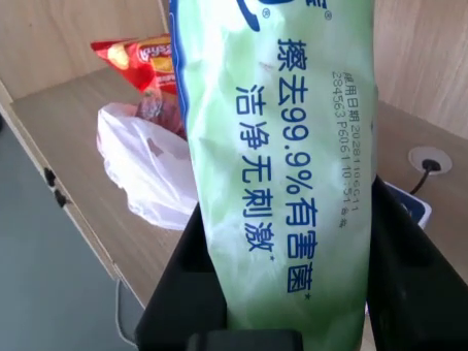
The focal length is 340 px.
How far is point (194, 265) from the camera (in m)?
0.085
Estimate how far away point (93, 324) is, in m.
1.122
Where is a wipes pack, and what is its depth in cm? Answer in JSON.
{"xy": [273, 56], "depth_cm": 6.7}
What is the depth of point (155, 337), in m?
0.068
